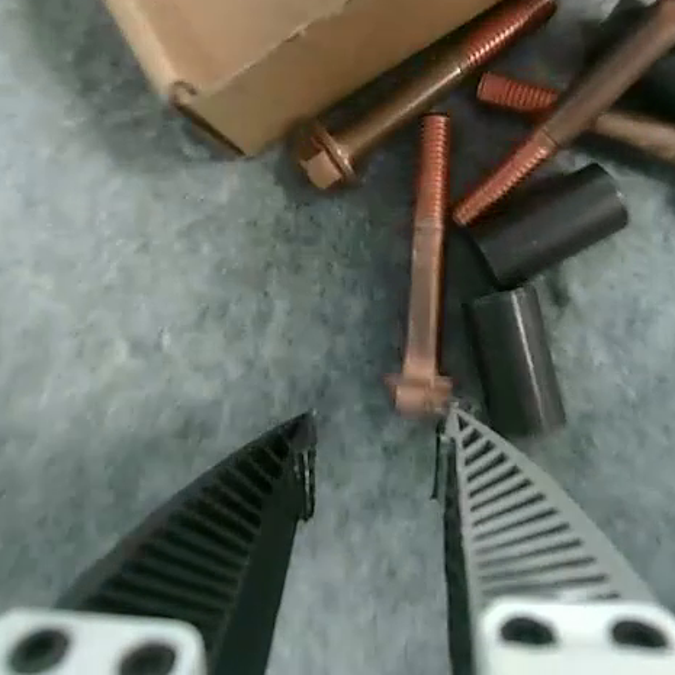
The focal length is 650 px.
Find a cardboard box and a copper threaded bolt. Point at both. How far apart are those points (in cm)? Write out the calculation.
Cardboard box: pixel (253, 35), depth ≈ 17.5 cm
Copper threaded bolt: pixel (327, 156), depth ≈ 15.9 cm
Offset across the image ≈ 4.2 cm
Depth offset = 17.5 - 15.9 = 1.6 cm
Total distance = √(offset across the image² + depth offset²) = √(4.2² + 1.6²) = 4.5 cm
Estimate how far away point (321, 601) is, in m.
0.175
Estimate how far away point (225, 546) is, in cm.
9.4
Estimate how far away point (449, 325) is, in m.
0.170
